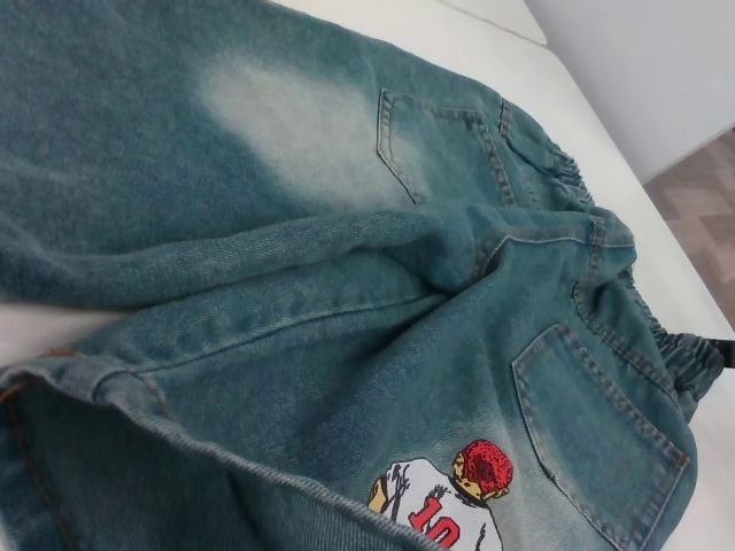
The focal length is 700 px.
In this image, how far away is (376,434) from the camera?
278mm

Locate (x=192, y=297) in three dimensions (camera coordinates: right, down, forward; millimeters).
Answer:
(-58, 6, 241)

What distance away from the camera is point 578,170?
58.1cm

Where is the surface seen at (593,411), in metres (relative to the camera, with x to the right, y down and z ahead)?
(0.137, 0.078, 0.414)

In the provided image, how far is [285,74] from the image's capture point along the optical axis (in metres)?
0.37

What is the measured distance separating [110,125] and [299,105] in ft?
0.40

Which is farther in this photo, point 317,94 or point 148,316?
point 317,94

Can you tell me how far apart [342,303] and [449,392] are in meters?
0.08

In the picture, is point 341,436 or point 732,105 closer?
point 341,436

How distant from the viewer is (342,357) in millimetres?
284

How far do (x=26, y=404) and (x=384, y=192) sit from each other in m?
0.23

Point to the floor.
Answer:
(701, 219)

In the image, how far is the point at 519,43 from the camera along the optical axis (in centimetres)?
76.8

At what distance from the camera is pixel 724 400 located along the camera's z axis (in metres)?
0.66

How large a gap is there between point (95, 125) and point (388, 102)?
0.21m

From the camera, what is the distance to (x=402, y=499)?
0.902ft

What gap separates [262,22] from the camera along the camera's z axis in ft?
1.25

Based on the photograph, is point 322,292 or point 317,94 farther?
point 317,94
